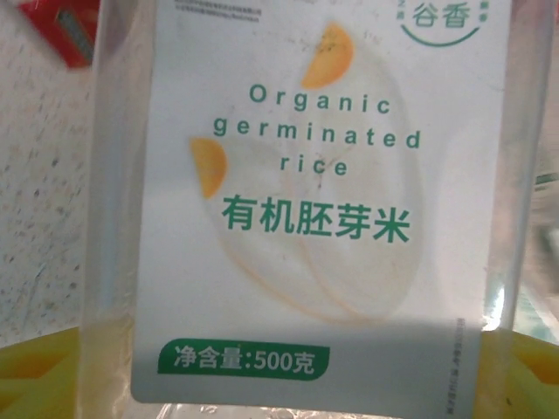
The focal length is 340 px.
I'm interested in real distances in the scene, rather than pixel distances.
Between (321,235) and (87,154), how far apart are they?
175 mm

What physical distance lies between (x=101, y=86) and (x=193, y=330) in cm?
17.8

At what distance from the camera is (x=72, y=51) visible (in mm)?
168

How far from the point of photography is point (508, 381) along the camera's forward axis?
0.196ft

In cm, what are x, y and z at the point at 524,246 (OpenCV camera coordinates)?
(15.7, 2.4, 21.5)

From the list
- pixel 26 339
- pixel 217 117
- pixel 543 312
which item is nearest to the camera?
pixel 217 117

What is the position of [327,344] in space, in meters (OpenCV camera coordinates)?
(0.008, 0.024, 0.059)

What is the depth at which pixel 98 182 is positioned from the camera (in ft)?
0.606

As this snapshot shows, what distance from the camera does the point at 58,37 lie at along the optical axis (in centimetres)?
15.6

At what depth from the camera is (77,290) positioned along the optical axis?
0.175 m

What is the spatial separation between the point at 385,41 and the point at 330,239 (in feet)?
0.118

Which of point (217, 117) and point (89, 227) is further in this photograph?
point (89, 227)

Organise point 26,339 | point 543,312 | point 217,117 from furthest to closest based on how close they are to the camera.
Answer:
point 543,312 > point 26,339 > point 217,117

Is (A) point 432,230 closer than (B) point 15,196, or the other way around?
(A) point 432,230

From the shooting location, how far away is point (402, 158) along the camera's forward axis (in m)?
0.059

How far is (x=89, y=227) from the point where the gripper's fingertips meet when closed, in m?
0.138

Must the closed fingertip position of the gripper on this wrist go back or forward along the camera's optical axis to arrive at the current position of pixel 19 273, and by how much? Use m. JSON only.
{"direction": "forward", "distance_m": 0.080}

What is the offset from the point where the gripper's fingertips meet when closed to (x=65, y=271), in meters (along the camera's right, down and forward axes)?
(-0.113, -0.002, 0.083)

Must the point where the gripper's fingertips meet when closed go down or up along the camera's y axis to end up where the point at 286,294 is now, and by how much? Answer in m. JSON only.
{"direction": "up", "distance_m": 0.019}

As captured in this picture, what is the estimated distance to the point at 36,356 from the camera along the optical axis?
2.62 inches

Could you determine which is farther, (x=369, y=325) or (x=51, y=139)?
(x=51, y=139)

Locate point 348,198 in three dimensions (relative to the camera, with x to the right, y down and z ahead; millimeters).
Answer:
(12, -2, 59)

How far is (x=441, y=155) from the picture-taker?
2.34 inches

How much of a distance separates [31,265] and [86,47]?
116mm

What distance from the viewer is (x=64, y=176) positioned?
184mm

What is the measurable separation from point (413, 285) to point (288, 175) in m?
0.029
